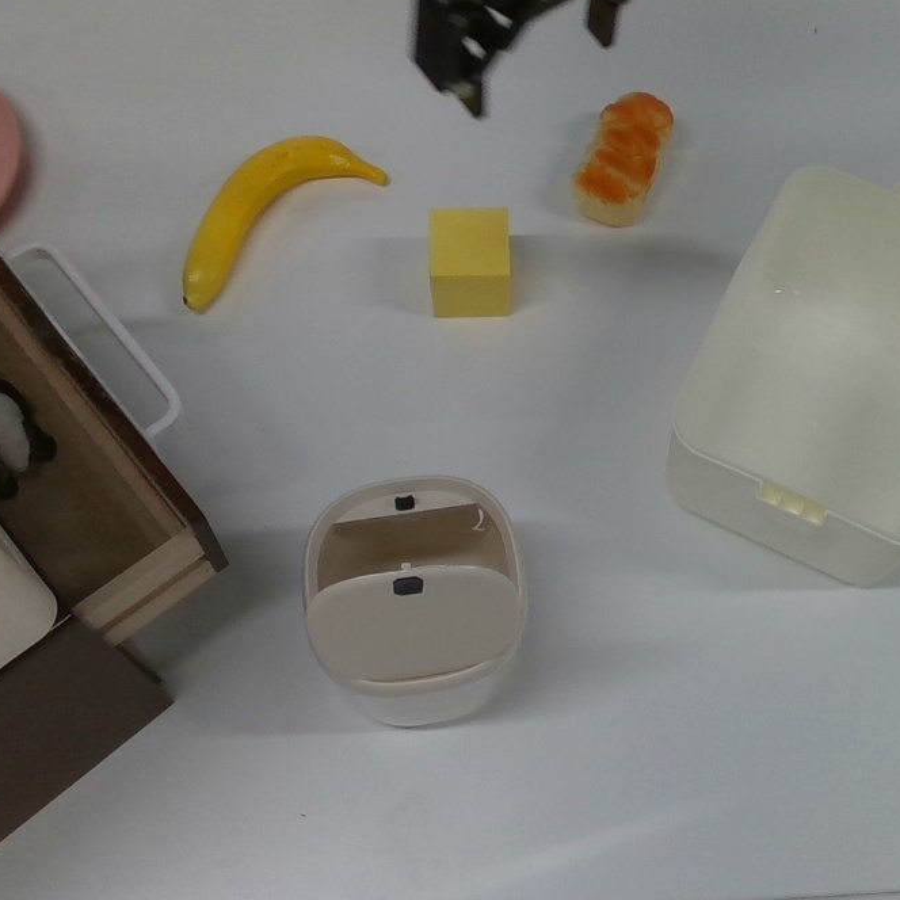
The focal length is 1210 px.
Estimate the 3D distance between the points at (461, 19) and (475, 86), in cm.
6.2
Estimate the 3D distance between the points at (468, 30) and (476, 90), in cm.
3.3
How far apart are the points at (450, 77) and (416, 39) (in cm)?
2.6
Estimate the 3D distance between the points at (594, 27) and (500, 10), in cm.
10.9
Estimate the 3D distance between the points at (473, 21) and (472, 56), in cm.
1.8
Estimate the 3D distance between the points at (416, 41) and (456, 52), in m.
0.025
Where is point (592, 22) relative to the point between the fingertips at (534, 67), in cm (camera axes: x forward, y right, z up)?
0.3, 3.4, 2.7
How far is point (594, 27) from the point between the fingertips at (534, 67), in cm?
4.4
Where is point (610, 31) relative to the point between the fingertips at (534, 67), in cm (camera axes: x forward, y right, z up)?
-0.4, 4.4, 1.9
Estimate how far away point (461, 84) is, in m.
0.662
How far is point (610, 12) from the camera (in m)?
0.686
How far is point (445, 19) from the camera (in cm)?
59.5
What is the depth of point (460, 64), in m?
0.645
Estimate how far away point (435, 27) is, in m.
0.608
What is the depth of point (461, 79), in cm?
65.7
